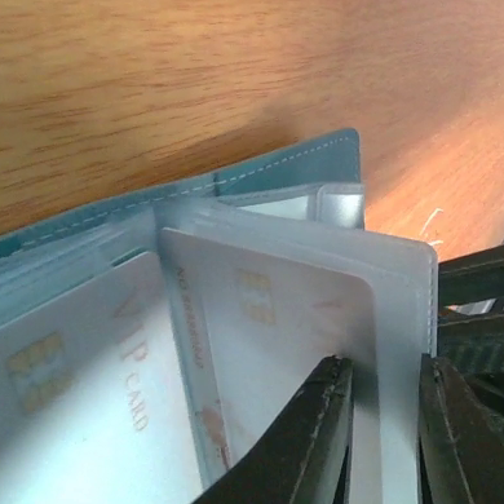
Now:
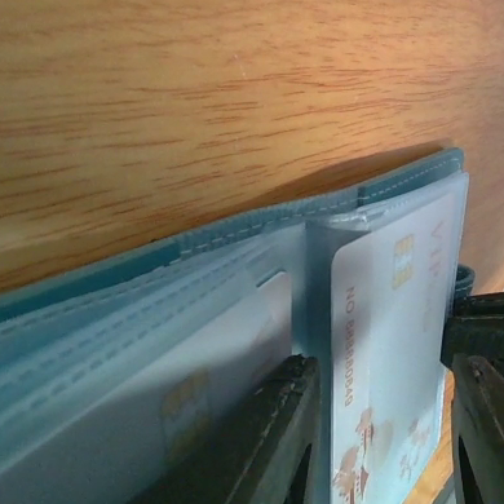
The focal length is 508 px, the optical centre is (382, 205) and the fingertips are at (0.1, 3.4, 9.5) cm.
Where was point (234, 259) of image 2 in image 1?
[82, 244]
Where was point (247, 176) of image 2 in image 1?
[90, 172]
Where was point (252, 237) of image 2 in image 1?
[100, 225]
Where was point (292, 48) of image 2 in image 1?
[121, 56]
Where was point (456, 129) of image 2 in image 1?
[327, 109]
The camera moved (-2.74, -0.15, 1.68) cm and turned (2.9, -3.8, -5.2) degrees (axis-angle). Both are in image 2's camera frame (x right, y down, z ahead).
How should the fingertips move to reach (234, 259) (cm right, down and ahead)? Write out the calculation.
Match in image 1: (82, 244)
Lens distortion: small
Corrected for the turn = (82, 244) rotated by (-2.9, 3.8, 5.2) degrees = (121, 243)
Disparity in x = 121 - 234 = -113 px
Pixels from centre = 121 - 382 = -261 px
Depth = (focal length * move right - pixels from centre * move ahead) / disparity = (508 * (-2.74) - (-261) * 1.68) / (-113) = (-1391.92 - (-438.48)) / (-113) = -953.44 / (-113) = 8.4 cm
Right of the camera = (x - centre x) * depth / focal length = (234 - 382) * 8.4 / 508 = -2.4 cm
Down from the camera = (y - centre y) * depth / focal length = (259 - 205) * 8.4 / 508 = 0.9 cm
From the fingertips = (right, down, depth) - fingertips = (-2.4, 0.9, 8.4) - (0.1, 3.4, 9.5) = (-2.5, -2.5, -1.1) cm
Would closing now pinch that exact spot? no
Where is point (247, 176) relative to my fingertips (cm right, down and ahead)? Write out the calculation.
Match in image 1: (90, 172)
Lens distortion: small
Corrected for the turn = (90, 172) rotated by (-2.9, 3.8, 5.2) degrees = (137, 175)
Disparity in x = 137 - 247 = -110 px
Pixels from centre = 137 - 382 = -245 px
Depth = (focal length * move right - pixels from centre * move ahead) / disparity = (508 * (-2.74) - (-245) * 1.68) / (-110) = (-1391.92 - (-411.6)) / (-110) = -980.32 / (-110) = 8.9 cm
Right of the camera = (x - centre x) * depth / focal length = (247 - 382) * 8.9 / 508 = -2.4 cm
Down from the camera = (y - centre y) * depth / focal length = (176 - 205) * 8.9 / 508 = -0.5 cm
From the fingertips = (right, down, depth) - fingertips = (-2.4, -0.5, 8.9) - (0.1, 3.4, 9.5) = (-2.5, -3.9, -0.6) cm
Would closing now pinch that exact spot? no
